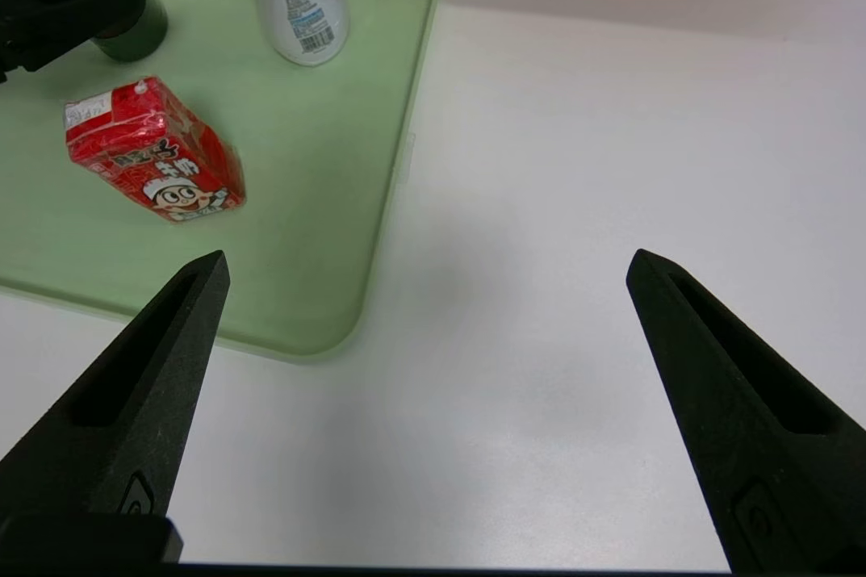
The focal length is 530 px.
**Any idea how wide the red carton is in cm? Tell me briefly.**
About 5.3 cm, judging by the image.

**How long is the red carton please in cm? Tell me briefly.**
Approximately 8.5 cm.

